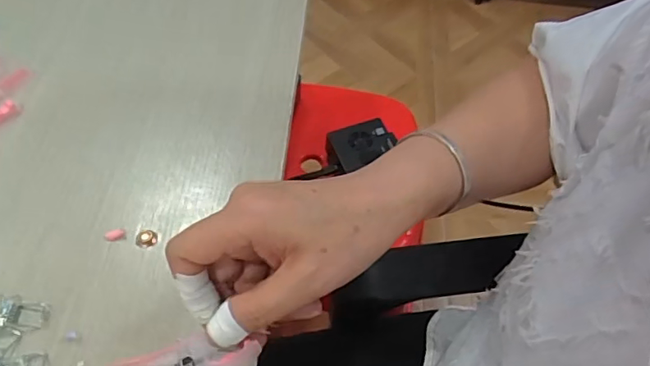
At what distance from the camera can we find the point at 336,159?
0.67 m

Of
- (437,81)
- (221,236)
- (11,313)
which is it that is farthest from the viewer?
(437,81)

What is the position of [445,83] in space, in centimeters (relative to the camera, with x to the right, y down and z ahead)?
(33.7, -28.0, 149.5)

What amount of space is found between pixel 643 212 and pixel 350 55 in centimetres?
138.7

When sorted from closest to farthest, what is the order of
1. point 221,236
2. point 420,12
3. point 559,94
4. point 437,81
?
1. point 221,236
2. point 559,94
3. point 437,81
4. point 420,12

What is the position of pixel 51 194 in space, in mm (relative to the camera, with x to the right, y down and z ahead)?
(-173, 8, 337)

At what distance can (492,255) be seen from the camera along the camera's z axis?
1.454 feet

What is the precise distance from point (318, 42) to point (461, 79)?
43.4 centimetres

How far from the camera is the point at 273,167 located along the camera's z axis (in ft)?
1.16

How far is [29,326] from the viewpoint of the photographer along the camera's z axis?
284 mm

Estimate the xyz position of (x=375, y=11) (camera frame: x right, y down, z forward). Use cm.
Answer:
(16.1, -54.8, 170.0)

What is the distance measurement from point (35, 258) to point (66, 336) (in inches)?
2.20

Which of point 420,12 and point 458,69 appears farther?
point 420,12

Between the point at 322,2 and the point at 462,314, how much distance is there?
4.631 ft

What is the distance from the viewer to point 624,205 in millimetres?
248

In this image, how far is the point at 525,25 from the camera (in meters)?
1.67

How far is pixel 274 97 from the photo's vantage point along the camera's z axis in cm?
39.2

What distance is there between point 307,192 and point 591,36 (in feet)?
0.72

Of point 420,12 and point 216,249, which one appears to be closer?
point 216,249

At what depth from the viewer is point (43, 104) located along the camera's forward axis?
37.6cm

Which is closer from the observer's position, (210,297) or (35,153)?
(210,297)

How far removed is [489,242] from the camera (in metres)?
0.46

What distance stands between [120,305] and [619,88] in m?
0.30
